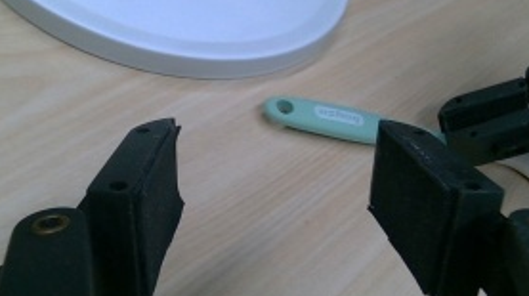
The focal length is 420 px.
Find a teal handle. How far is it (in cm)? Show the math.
Position in the image: (323, 119)
Edges: (317, 133), (323, 103)
Span in pixels = √((323 − 317)² + (133 − 103)²) = 31 px
True span ≈ 1.4 cm
Depth = focal length × true span ÷ span in pixels = 420 × 1.4 ÷ 31 = 19.0 cm
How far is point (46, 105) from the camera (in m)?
0.15
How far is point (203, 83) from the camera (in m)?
0.18
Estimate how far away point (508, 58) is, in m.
0.29
